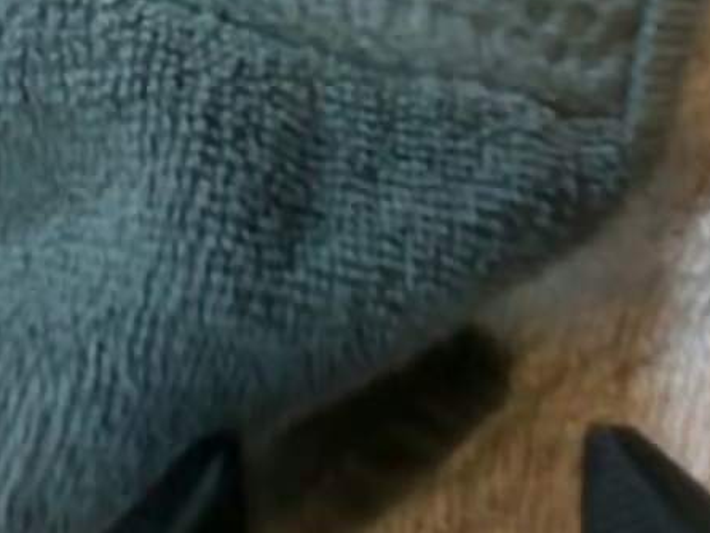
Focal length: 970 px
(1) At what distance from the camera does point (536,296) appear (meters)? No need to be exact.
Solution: 0.15 meters
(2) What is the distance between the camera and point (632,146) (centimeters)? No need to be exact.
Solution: 14 centimeters
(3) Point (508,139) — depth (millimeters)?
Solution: 132 millimeters
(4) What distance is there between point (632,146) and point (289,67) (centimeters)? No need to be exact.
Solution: 5 centimeters
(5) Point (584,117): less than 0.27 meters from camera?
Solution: yes
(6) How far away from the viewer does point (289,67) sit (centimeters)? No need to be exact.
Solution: 13 centimeters
